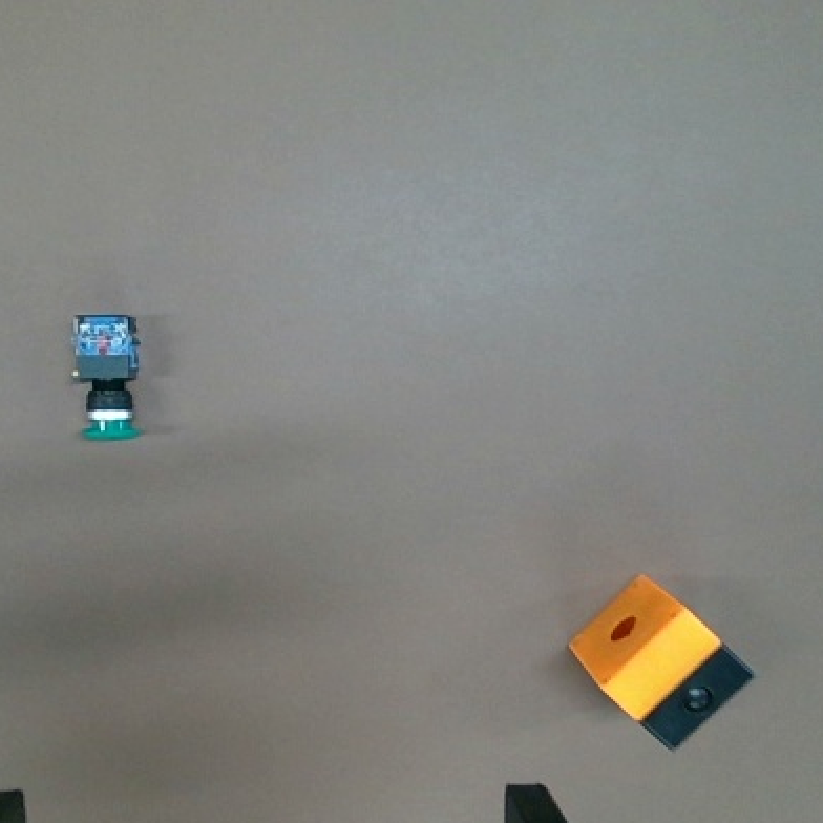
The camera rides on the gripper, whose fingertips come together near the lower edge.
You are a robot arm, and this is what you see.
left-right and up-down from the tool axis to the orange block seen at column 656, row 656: right by 22 centimetres / down by 7 centimetres
